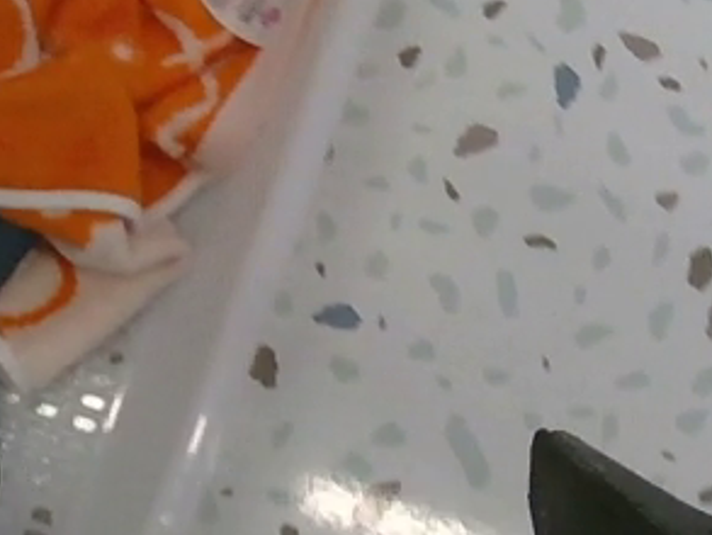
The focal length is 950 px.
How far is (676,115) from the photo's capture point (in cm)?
45.0

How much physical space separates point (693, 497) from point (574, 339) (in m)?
0.082

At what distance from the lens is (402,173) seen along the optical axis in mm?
421

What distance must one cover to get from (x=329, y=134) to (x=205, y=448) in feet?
0.351

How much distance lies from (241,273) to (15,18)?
5.36 inches

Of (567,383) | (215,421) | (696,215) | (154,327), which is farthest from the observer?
(696,215)

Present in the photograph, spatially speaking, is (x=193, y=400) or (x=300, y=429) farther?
(x=300, y=429)

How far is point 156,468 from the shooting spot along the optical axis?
11.15 inches

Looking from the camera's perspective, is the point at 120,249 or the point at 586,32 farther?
the point at 586,32

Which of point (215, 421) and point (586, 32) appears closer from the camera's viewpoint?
point (215, 421)

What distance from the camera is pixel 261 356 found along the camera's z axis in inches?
15.33

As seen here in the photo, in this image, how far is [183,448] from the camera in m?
0.272

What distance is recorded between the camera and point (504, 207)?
0.424 metres

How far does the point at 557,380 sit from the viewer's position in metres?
0.407

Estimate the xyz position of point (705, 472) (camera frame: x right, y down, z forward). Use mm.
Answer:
(148, 88, 407)

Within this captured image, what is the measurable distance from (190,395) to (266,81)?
0.449 ft

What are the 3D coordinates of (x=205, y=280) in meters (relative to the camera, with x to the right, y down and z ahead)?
(-0.054, 0.005, 0.335)

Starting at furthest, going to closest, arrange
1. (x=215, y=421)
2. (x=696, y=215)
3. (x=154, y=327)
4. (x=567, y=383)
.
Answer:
(x=696, y=215) → (x=567, y=383) → (x=154, y=327) → (x=215, y=421)

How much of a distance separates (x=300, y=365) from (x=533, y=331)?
102 mm

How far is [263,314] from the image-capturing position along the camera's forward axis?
289mm

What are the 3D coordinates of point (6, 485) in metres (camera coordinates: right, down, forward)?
(-0.136, 0.084, 0.358)

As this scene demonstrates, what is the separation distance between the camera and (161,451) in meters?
0.286

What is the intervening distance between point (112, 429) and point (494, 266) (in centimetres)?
17.5
